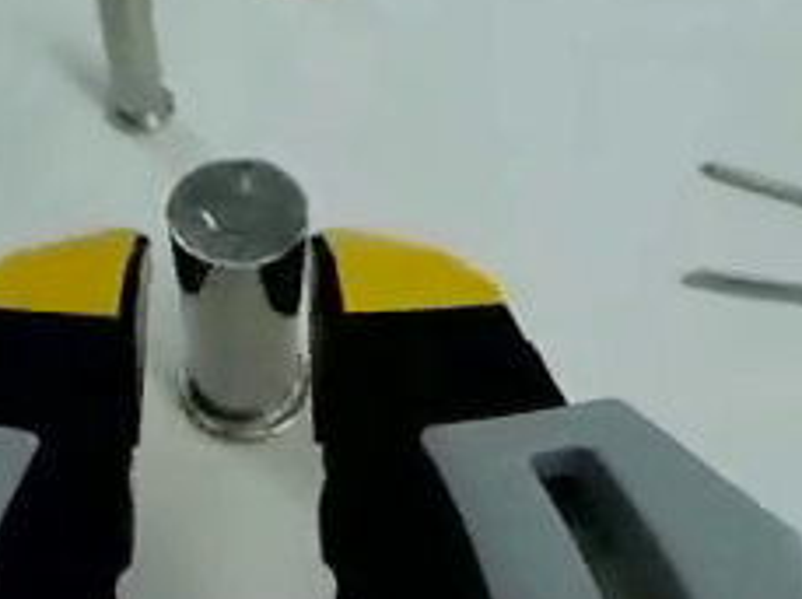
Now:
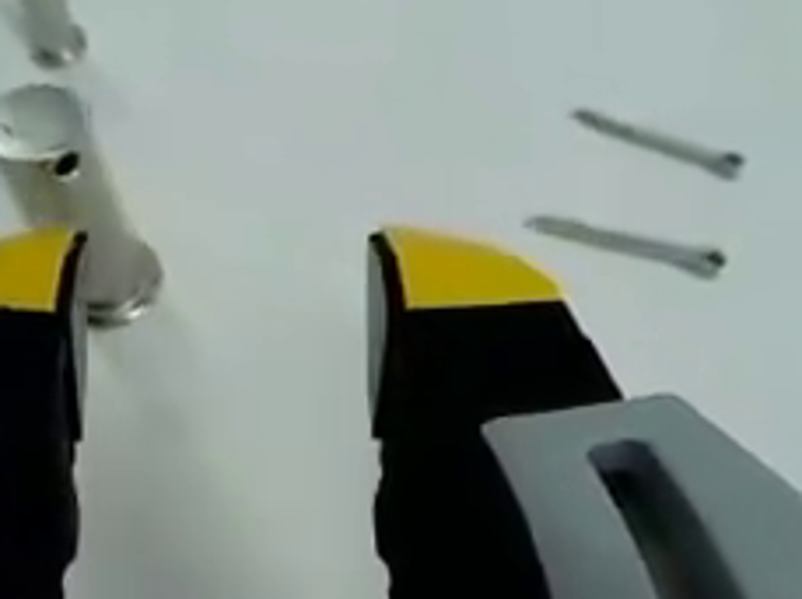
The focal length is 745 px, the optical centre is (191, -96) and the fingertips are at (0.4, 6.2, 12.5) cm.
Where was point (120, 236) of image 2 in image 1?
[275, 349]
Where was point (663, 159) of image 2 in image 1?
[783, 205]
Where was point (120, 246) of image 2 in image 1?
[274, 361]
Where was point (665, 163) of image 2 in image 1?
[785, 209]
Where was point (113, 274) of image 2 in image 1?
[264, 390]
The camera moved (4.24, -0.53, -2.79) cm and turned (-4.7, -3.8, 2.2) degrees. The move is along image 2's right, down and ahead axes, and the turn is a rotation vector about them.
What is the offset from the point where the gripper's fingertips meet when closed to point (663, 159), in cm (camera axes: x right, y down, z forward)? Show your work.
Match in image 1: (783, 205)
Lens distortion: too large to triangulate
Estimated depth ≈ 16.0 cm
Right of the camera ≈ 12.5 cm
Down from the camera ≈ 6.8 cm
From the fingertips = (right, down, depth) - fingertips = (12.5, 6.8, 16.0) - (0.4, 6.2, 12.5) = (12.1, 0.6, 3.5) cm
Between the fingers? no
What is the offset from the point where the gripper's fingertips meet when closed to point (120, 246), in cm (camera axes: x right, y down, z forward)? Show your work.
Match in image 1: (274, 361)
Lens distortion: too large to triangulate
Estimated depth ≈ 14.0 cm
Right of the camera ≈ -1.4 cm
Down from the camera ≈ 7.0 cm
From the fingertips = (right, down, depth) - fingertips = (-1.4, 7.0, 14.0) - (0.4, 6.2, 12.5) = (-1.8, 0.8, 1.5) cm
Between the fingers? maybe
